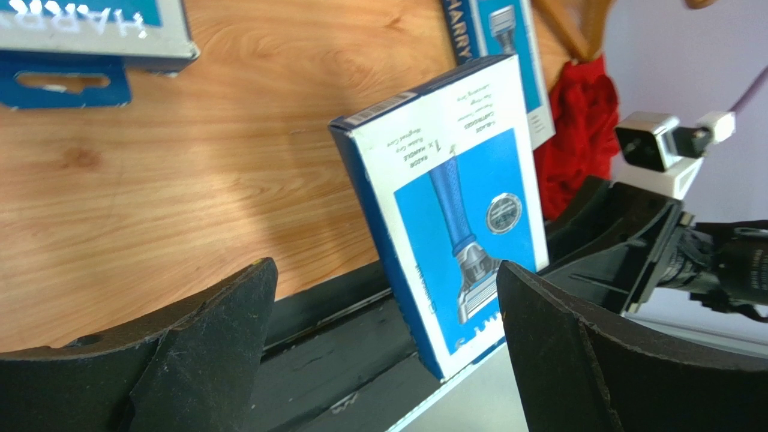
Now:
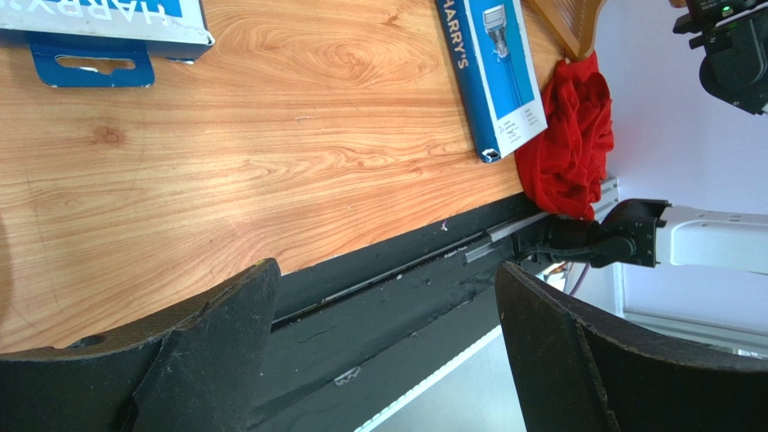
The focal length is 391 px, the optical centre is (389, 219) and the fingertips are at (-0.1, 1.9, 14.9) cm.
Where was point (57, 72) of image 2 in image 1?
[19, 94]
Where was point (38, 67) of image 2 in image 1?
out of view
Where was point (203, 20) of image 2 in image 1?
[187, 28]
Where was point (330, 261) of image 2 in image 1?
[327, 283]
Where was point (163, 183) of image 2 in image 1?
[144, 208]
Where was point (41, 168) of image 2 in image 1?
[4, 198]
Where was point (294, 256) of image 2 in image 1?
[288, 279]
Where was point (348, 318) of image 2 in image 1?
[346, 342]
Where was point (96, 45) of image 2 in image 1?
[64, 60]
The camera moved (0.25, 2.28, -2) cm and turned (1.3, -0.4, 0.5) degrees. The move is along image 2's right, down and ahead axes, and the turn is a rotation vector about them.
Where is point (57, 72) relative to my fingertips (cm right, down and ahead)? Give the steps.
Match in image 1: (19, 94)
Lens distortion: small
Corrected for the turn = (19, 94) rotated by (-1.3, 0.4, -0.5) degrees = (26, 108)
Shift in y = 108 - 72 = 36 px
Pixels from centre = 108 - 219 = -111 px
Depth = (focal length * move down - pixels from centre * move ahead) / shift = (391 * 2.28 - (-111) * (-2)) / 36 = (891.48 - 222) / 36 = 669.48 / 36 = 18.6 cm
Right of the camera ≈ -16.0 cm
Down from the camera ≈ -7.1 cm
Offset = (right, down, depth) - fingertips = (-16.0, -7.1, 18.6) - (-0.1, 1.9, 14.9) = (-15.9, -9.0, 3.7) cm
Between the fingers? no
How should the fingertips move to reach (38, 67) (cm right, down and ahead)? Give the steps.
Match in image 1: out of view, so can't triangulate
Depth by eye ≈ 18.8 cm
Right of the camera ≈ -17.1 cm
Down from the camera ≈ -7.4 cm
Offset = (right, down, depth) - fingertips = (-17.1, -7.4, 18.8) - (-0.1, 1.9, 14.9) = (-17.0, -9.3, 3.9) cm
Between the fingers? no
